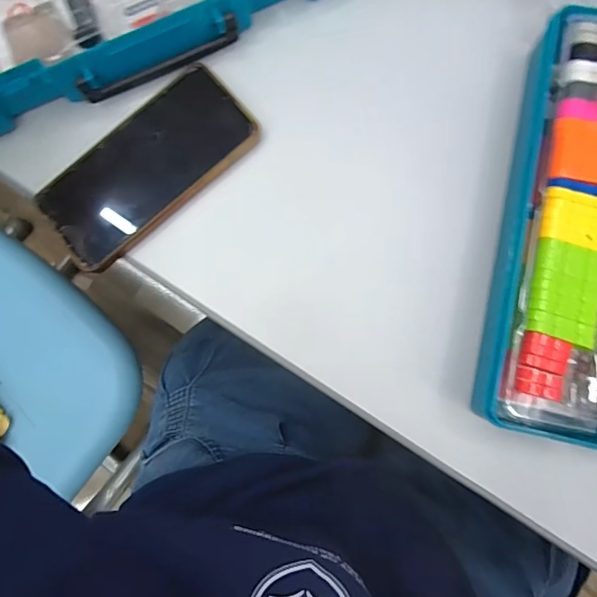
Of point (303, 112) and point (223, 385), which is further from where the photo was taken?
point (223, 385)

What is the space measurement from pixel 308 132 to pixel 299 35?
7.3 centimetres

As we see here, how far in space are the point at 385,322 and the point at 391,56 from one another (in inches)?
7.75

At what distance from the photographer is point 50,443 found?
568 mm

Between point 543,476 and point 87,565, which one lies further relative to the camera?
point 543,476

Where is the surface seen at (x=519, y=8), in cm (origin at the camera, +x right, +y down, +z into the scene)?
(15.5, -20.4, 33.2)

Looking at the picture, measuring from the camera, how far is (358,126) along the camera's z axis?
34.0 cm

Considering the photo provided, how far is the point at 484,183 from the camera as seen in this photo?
12.55 inches

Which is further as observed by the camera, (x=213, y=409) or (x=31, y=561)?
(x=213, y=409)

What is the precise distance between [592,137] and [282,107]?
0.196m

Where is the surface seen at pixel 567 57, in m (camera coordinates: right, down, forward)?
(0.161, -0.146, 0.287)

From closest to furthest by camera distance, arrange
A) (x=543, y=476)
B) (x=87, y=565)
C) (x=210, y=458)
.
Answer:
(x=87, y=565) → (x=543, y=476) → (x=210, y=458)

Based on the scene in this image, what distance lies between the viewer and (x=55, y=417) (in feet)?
1.880

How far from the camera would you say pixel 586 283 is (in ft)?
0.897

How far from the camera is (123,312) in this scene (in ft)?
3.735

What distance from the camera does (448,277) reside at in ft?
1.042

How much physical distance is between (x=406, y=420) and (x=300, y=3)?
310mm

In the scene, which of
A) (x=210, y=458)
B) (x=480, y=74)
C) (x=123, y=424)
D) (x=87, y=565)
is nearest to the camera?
(x=87, y=565)

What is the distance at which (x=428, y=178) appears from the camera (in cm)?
33.0

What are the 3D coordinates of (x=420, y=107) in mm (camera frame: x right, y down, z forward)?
(87, -139, 337)

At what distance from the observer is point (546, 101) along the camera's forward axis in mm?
288

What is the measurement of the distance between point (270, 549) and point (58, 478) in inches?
18.01

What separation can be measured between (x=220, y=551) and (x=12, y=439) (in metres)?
0.493
